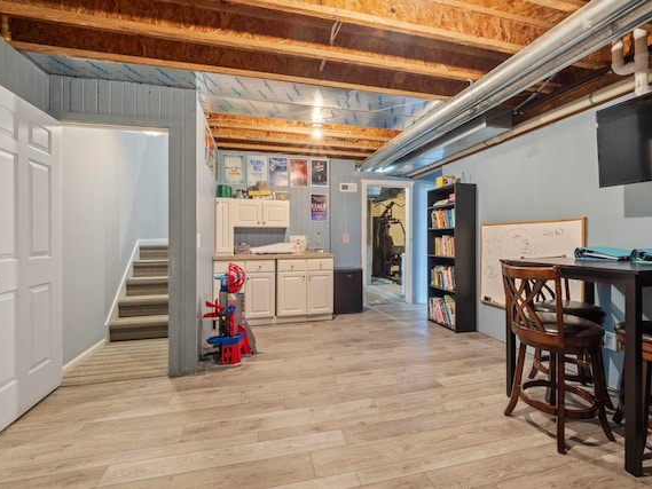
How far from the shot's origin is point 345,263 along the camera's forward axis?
17.3ft

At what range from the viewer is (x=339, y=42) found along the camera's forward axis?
2.19m

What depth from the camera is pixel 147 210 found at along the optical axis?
515 cm

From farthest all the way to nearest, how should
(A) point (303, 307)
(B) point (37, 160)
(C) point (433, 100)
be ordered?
(A) point (303, 307) > (C) point (433, 100) > (B) point (37, 160)

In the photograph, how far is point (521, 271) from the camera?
66.2 inches

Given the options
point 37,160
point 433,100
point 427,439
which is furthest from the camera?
point 433,100

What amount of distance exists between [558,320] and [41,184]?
11.2ft

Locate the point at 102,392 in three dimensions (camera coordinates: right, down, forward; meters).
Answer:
(-1.66, 1.11, 2.41)

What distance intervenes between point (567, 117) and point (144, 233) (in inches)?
221

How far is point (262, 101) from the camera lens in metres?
3.01

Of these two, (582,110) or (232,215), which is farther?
(232,215)

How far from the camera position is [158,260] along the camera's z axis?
4617 millimetres

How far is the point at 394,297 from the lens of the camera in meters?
6.12

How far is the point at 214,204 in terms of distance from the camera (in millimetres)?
4359

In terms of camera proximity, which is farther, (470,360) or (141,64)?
(470,360)

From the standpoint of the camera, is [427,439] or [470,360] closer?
[427,439]

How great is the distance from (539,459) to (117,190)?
15.6 feet

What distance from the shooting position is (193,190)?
8.85ft

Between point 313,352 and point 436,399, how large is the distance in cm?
135

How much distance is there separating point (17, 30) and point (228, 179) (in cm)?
279

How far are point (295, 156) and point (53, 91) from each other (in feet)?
9.90

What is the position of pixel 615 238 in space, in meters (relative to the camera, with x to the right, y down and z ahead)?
(2.21, -0.04, 2.24)

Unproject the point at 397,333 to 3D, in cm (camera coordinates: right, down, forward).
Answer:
(87, 109, 373)
